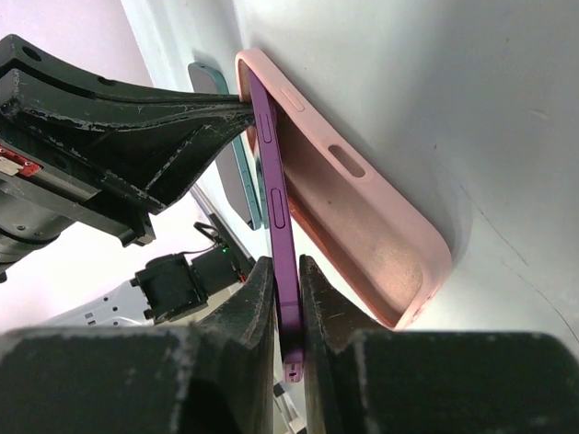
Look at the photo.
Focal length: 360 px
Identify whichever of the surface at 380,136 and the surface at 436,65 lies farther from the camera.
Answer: surface at 380,136
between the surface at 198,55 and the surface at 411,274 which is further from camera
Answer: surface at 198,55
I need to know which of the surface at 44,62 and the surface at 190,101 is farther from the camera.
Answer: surface at 190,101
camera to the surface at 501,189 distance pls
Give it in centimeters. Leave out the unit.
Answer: 9.4
